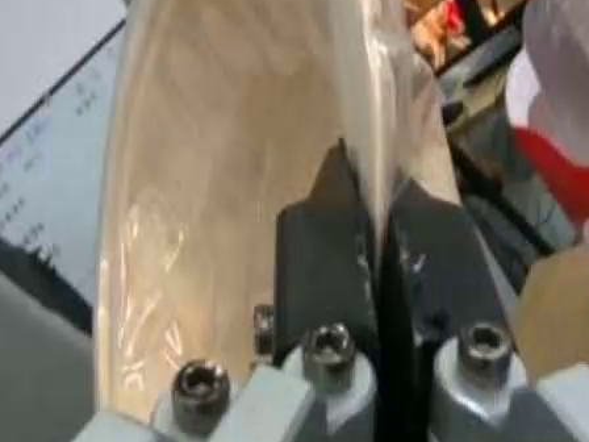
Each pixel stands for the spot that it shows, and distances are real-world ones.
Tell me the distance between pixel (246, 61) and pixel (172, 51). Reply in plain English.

Pixel (246, 61) and pixel (172, 51) sit about 0.03 m from each other.

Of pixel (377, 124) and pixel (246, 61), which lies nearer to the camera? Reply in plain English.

Of pixel (377, 124) and pixel (246, 61), the one in front from the camera's view is pixel (377, 124).

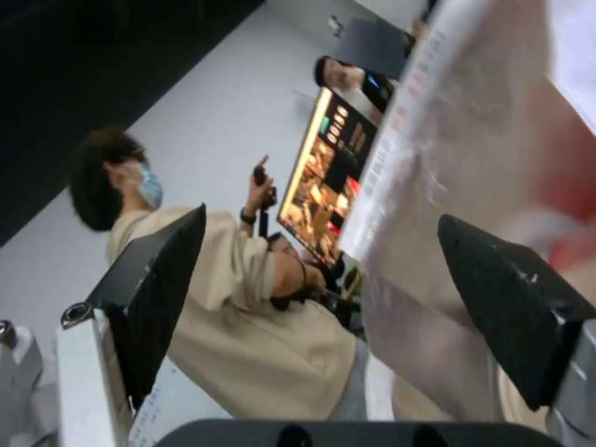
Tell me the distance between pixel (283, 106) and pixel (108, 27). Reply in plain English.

Pixel (283, 106) and pixel (108, 27) sit about 2.22 m from each other.

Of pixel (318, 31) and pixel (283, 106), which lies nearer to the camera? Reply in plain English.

Of pixel (318, 31) and pixel (283, 106), the one in front from the camera's view is pixel (283, 106).

